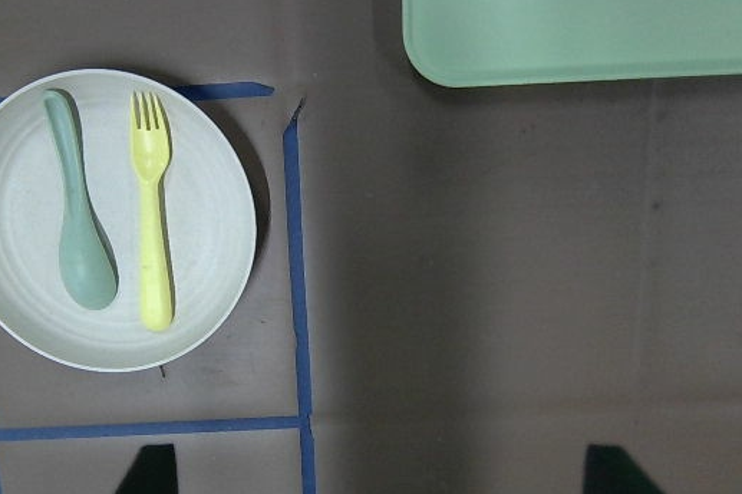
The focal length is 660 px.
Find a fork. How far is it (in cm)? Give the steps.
Position in the image: (149, 127)
Edges: (150, 92), (153, 329)
Span in the image = √((153 - 150)² + (329 - 92)²) = 237 px
True span ≈ 15.8 cm
Depth = focal length × true span / span in the image = 660 × 15.8 / 237 = 44.0 cm
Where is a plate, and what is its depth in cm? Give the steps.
Position in the image: (9, 201)
Edges: (104, 69), (104, 371)
Span in the image = 371 - 69 = 302 px
True span ≈ 20.4 cm
Depth = focal length × true span / span in the image = 660 × 20.4 / 302 = 44.6 cm
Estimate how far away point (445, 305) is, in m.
0.464
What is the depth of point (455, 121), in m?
0.440
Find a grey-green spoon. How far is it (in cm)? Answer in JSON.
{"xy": [85, 266], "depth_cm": 45.5}
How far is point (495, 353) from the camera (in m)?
0.471
